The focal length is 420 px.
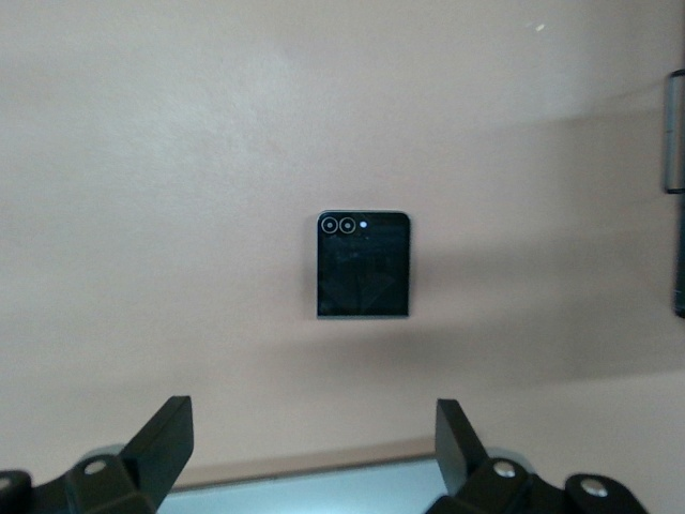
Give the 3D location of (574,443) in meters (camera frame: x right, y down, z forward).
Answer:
(0.197, 0.160, 0.354)

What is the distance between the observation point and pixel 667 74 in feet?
1.02

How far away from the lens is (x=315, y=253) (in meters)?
0.32

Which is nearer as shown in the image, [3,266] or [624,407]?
[3,266]

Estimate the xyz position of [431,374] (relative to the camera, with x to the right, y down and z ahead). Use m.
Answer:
(0.071, 0.095, 0.340)

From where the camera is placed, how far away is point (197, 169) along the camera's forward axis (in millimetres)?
310

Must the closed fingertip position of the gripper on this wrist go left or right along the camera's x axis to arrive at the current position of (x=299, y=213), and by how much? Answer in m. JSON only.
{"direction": "left", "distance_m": 0.024}

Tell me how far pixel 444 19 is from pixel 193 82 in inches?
7.48

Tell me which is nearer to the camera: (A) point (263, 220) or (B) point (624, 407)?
(A) point (263, 220)

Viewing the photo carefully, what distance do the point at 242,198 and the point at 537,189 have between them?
228 millimetres

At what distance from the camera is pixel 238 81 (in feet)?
0.99

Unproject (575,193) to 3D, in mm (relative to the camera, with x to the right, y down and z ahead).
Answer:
(180, -51, 323)

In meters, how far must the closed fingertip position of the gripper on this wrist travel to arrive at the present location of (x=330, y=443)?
0.20

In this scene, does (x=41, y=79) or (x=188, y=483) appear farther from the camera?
(x=188, y=483)

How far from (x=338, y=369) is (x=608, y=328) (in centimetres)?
22.5

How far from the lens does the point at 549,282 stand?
1.091 ft

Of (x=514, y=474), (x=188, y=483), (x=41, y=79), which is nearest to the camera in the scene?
(x=514, y=474)

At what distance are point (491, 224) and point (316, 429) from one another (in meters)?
0.22

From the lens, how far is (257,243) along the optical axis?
320 mm

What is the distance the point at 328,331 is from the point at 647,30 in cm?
33.2

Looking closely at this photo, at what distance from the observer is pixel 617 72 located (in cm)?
31.1

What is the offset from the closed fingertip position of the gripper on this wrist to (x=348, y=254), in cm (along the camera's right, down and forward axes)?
(1.3, -6.3, 15.2)

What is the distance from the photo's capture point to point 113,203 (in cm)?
31.2

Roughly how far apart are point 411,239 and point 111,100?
246 millimetres

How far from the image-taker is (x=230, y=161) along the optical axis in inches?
12.20

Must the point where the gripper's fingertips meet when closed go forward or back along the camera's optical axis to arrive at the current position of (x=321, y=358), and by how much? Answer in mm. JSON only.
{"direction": "forward", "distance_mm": 171}

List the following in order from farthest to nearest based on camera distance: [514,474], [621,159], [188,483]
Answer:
[188,483] → [621,159] → [514,474]
